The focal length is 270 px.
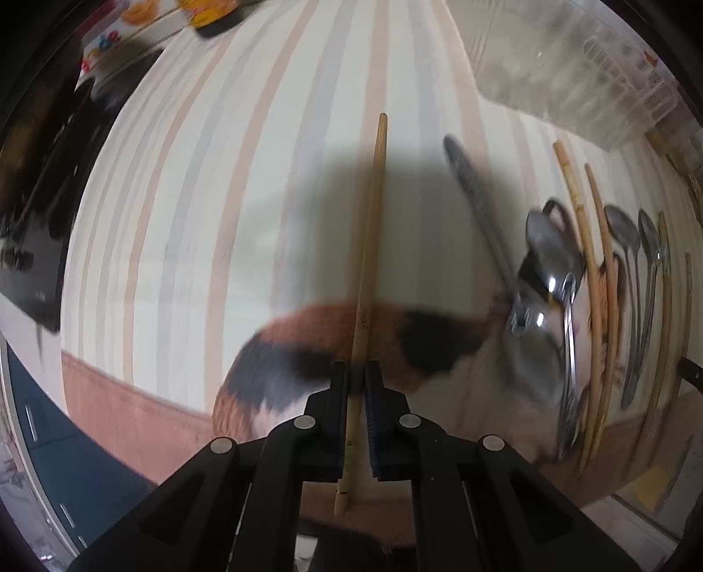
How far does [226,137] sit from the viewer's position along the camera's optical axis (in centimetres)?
13.6

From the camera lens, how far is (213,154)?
13.6 centimetres

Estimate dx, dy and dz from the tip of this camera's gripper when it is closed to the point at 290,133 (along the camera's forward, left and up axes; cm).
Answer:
(0.3, 3.6, 13.1)

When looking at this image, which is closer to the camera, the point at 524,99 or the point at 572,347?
the point at 572,347

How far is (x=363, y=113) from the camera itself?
13.1 cm

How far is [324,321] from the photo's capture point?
0.12 metres

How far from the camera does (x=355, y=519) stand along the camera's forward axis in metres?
0.11

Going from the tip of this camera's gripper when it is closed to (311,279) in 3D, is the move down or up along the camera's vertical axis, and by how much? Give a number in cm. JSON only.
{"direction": "up", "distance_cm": 4.4}

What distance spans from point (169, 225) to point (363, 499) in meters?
0.19

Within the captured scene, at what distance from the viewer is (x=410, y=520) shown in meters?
0.11

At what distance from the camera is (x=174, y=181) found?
136 millimetres

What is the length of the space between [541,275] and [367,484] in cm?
13.3

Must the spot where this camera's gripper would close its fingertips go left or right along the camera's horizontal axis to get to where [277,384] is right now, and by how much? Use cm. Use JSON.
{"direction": "left", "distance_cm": 3.4}

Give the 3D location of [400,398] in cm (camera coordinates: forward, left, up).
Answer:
(9.0, -1.7, -3.6)

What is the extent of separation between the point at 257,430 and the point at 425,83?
0.740 feet

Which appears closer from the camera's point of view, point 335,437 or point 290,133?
point 335,437

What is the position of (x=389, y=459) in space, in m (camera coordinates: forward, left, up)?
(0.066, -0.010, -0.046)

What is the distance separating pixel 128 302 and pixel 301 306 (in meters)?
0.12

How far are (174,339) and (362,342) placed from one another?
10.7 cm

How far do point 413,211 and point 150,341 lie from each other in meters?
0.17

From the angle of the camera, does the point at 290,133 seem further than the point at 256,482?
Yes

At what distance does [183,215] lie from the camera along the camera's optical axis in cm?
13.4

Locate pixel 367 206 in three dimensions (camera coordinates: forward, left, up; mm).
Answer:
(127, -7, 45)

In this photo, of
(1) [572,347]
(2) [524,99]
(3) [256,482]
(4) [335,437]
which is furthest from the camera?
(2) [524,99]

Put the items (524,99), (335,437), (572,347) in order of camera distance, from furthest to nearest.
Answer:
1. (524,99)
2. (572,347)
3. (335,437)

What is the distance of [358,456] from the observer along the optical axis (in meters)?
0.11

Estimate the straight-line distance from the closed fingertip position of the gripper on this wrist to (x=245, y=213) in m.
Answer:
0.10
